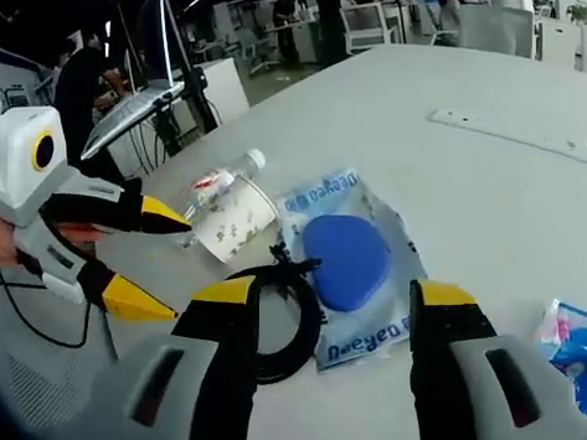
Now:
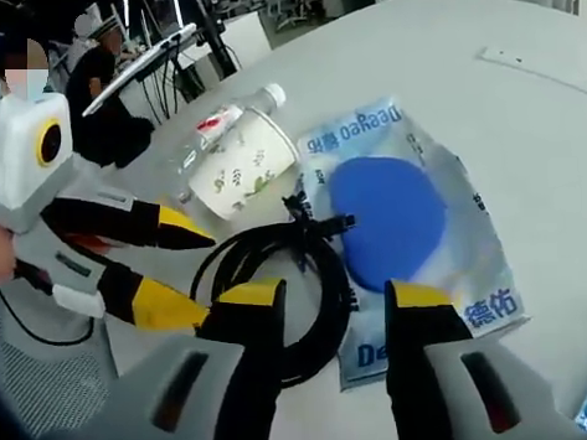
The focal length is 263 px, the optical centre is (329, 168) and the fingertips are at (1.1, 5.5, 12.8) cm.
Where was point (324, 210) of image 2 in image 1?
[299, 255]
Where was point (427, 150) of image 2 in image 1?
[376, 208]
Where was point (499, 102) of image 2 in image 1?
[440, 162]
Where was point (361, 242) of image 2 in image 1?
[327, 276]
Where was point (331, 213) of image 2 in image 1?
[305, 257]
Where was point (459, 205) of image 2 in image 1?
[398, 249]
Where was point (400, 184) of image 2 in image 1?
[355, 234]
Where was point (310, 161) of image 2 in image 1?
[288, 218]
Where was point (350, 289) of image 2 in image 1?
[320, 309]
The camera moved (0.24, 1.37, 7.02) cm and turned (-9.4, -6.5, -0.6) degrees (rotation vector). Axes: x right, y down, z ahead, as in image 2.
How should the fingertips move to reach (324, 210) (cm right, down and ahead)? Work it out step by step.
Match in image 1: (299, 255)
Lens distortion: small
Corrected for the turn = (299, 255) rotated by (9.4, 6.5, 0.6) degrees = (329, 209)
Shift in x = 329 - 324 = 5 px, too small to triangulate
Estimated depth: about 19.2 cm
Right of the camera = (x - centre x) * depth / focal length = (324 - 329) * 19.2 / 263 = -0.4 cm
Down from the camera = (y - centre y) * depth / focal length = (210 - 168) * 19.2 / 263 = 3.1 cm
Offset = (right, down, depth) - fingertips = (-0.4, 3.1, 19.2) - (1.1, 5.5, 12.8) = (-1.5, -2.4, 6.4) cm
Between the fingers? no
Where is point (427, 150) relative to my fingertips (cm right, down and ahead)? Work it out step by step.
Match in image 1: (376, 208)
Lens distortion: too large to triangulate
Estimated depth: about 19.7 cm
Right of the camera: about 7.7 cm
Down from the camera: about -1.4 cm
Offset = (right, down, depth) - fingertips = (7.7, -1.4, 19.7) - (1.1, 5.5, 12.8) = (6.6, -6.9, 6.9) cm
Between the fingers? no
